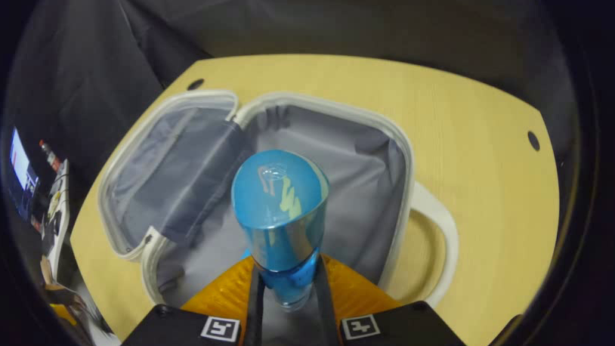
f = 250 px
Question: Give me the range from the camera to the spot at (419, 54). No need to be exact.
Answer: It's roughly 45 centimetres from the lens.

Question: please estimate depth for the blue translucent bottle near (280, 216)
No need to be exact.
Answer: 8 centimetres or so.

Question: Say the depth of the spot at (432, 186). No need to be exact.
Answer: Somewhere near 31 centimetres.

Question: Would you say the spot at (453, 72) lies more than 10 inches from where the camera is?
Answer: Yes.

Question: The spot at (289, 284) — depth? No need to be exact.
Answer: Approximately 12 centimetres.

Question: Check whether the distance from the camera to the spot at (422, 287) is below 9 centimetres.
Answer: No.

